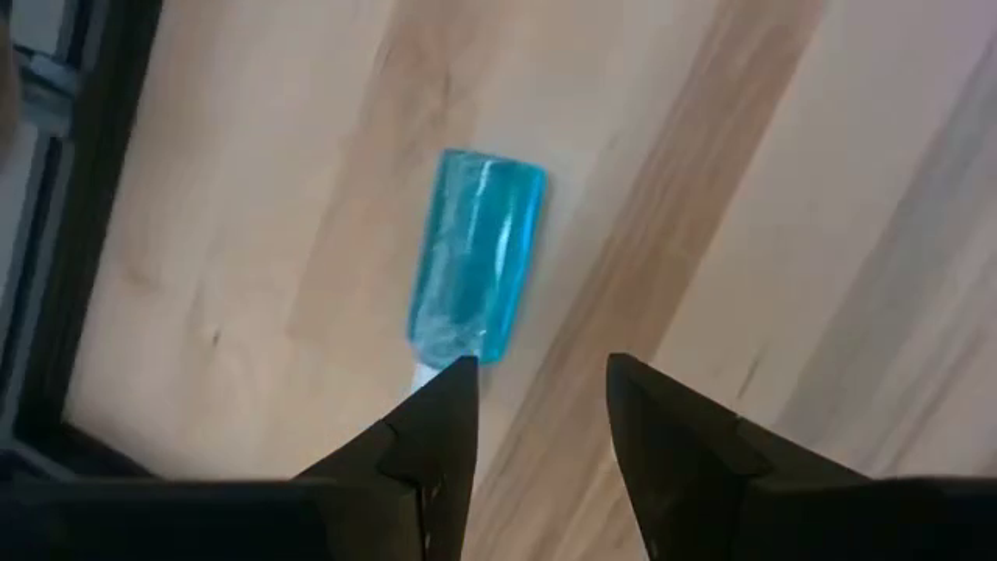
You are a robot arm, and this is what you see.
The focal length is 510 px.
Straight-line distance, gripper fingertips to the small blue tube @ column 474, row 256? 63 millimetres
